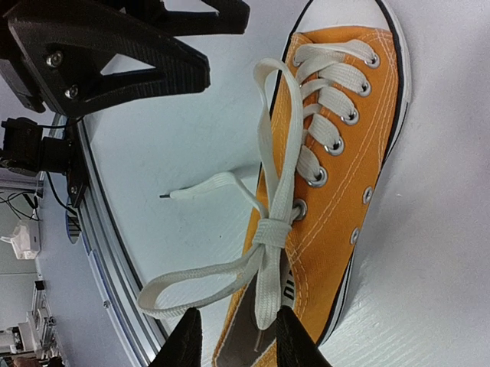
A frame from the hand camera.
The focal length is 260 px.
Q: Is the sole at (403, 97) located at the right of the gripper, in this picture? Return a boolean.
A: True
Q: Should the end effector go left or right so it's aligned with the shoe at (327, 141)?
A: Right
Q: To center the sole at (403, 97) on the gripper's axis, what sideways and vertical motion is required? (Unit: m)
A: 0.086 meters to the right, 0.077 meters up
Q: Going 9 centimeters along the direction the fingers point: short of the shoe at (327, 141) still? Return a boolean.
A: False
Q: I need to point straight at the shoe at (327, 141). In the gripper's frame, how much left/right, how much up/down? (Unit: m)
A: 0.037 meters to the right, 0.055 meters up
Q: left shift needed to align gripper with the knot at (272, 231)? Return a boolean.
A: False
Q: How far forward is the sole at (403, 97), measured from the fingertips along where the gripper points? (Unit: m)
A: 0.065 meters
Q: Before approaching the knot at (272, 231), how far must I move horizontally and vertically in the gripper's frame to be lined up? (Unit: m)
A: 0.010 meters to the right, 0.028 meters up
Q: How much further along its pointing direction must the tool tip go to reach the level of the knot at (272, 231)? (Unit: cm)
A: 1.9 centimeters
